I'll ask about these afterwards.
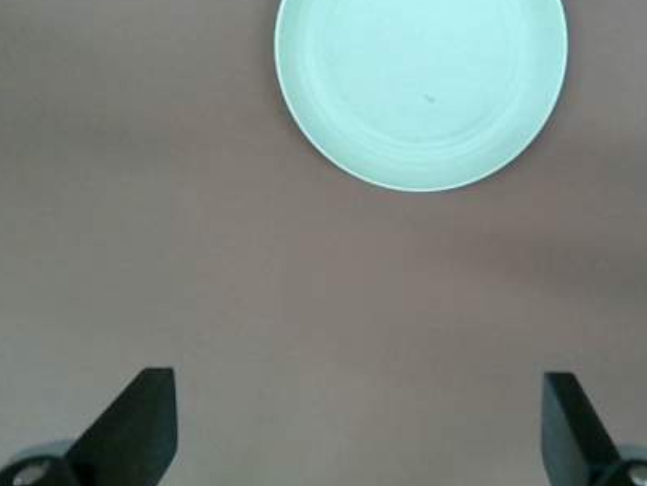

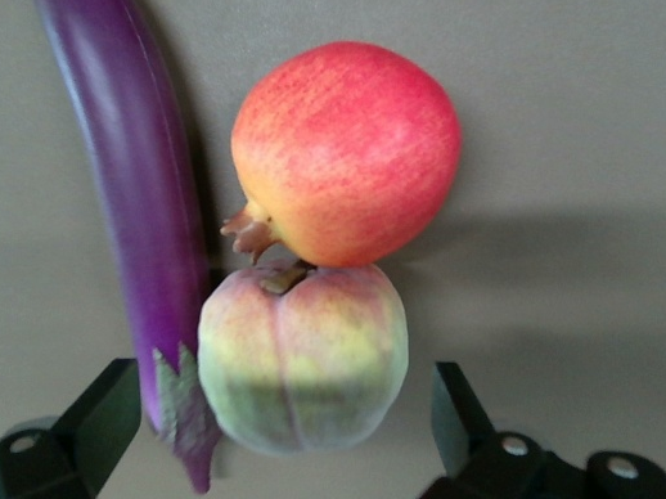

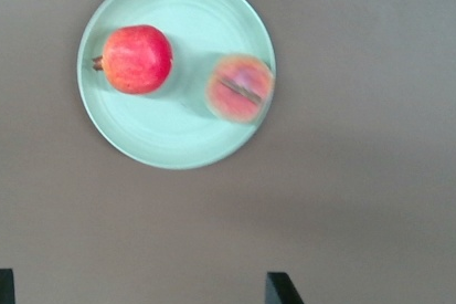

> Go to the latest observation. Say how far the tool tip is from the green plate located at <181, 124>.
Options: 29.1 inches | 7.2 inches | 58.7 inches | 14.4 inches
14.4 inches
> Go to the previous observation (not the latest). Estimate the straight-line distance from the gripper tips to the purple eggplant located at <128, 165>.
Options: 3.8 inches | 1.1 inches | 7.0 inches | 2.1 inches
3.8 inches
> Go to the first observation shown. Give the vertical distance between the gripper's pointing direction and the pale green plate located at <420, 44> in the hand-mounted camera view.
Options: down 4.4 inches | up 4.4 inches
up 4.4 inches
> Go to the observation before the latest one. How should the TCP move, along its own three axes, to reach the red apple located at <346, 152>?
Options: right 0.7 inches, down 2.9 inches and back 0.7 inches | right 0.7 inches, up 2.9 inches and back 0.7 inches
right 0.7 inches, up 2.9 inches and back 0.7 inches
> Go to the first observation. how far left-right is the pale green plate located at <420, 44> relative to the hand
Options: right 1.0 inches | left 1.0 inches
right 1.0 inches
